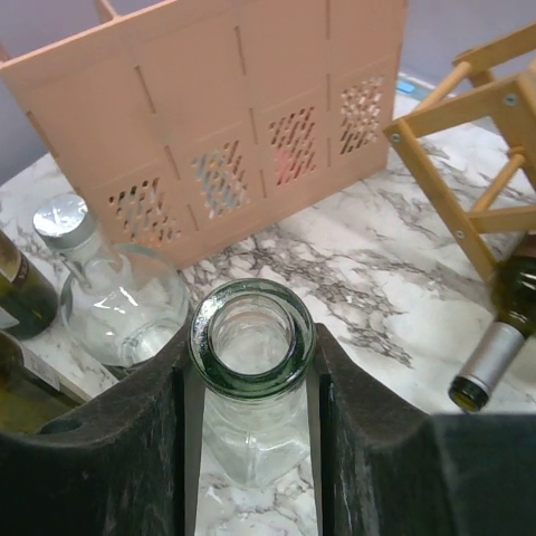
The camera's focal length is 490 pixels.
Is the silver cap at (66, 222) lost if only the left half of the frame is kept? no
If the camera pans left, does the silver cap at (66, 222) leave the frame later or earlier than whatever is at the centre right now? later
